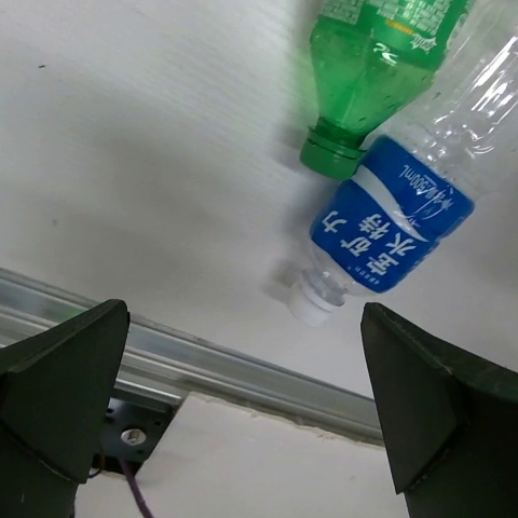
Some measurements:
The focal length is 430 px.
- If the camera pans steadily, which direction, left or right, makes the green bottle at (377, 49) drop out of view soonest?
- Left
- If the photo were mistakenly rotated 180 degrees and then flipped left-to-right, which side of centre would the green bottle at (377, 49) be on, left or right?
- Right
